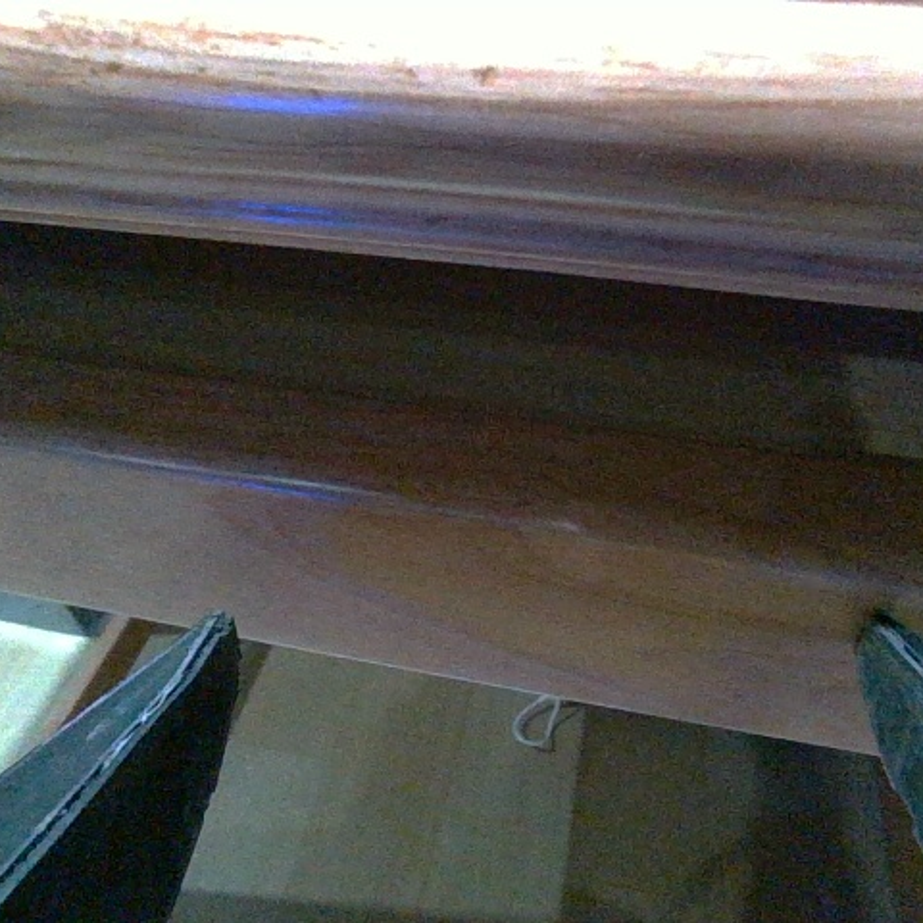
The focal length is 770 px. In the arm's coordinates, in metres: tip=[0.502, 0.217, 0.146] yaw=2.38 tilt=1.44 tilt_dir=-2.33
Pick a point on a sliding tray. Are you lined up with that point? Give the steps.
Sliding tray: pixel (498, 556)
Where the gripper would land, going straight down: (541, 642)
Offset right in the picture ≈ -0.005 m
Offset up in the picture ≈ 0.011 m
Picture right, in the arm's axes = (cos(yaw), sin(yaw)) = (cos(2.38), sin(2.38)) = (-0.724, 0.690)
Picture up, in the arm's axes = (-sin(yaw), cos(yaw)) = (-0.690, -0.724)
Move = offset right × picture right + offset up × picture up = -0.005 × (-0.724, 0.690) + 0.011 × (-0.690, -0.724) = (-0.004, -0.011) m
New position = tip + move = (0.502, 0.217) + (-0.004, -0.011) = (0.498, 0.206) m
Distance to move = √((-0.004)² + (-0.011)²) = 0.012 m
Lined up (within 0.02 m)? 0.012 < 0.02, so yes
